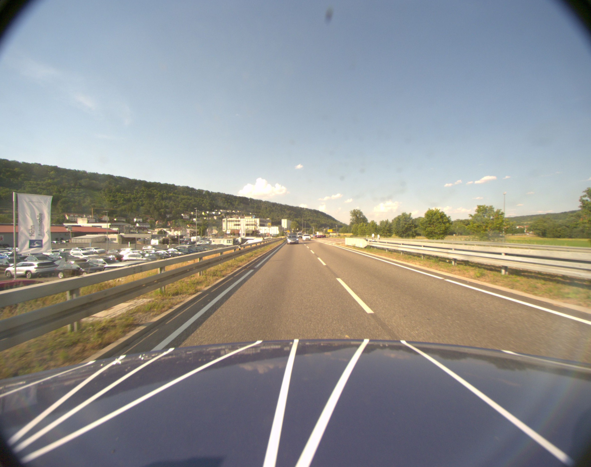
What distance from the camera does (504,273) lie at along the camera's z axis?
6074 mm

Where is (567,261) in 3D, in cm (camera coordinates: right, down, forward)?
(1792, 173, 1372)

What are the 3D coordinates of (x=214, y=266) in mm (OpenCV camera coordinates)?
(-2971, 1105, 7477)

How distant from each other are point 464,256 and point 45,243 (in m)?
24.8

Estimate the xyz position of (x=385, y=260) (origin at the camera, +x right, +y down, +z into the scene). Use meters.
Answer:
(5.26, 1.50, 12.33)

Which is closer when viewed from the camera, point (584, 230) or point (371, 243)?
point (371, 243)

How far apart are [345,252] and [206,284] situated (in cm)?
1454

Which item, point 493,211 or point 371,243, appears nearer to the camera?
point 371,243

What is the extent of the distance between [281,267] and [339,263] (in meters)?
3.87

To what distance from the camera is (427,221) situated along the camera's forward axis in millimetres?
51282

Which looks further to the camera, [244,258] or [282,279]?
[244,258]

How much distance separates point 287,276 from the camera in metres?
8.01

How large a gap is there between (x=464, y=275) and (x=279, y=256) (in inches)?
421

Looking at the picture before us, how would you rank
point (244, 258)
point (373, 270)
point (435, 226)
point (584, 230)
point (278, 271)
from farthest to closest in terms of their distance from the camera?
point (435, 226) > point (584, 230) > point (244, 258) > point (373, 270) > point (278, 271)

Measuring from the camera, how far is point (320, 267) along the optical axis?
1102 centimetres

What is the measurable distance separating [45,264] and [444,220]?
6800 cm

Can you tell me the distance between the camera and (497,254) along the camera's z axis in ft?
63.3

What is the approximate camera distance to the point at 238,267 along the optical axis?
964cm

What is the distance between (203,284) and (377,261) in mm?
9817

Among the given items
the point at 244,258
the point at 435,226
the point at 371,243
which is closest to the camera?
the point at 244,258

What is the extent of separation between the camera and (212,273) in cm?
810

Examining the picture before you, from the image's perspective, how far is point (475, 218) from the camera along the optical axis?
3710cm

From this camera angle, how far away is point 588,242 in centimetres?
2257
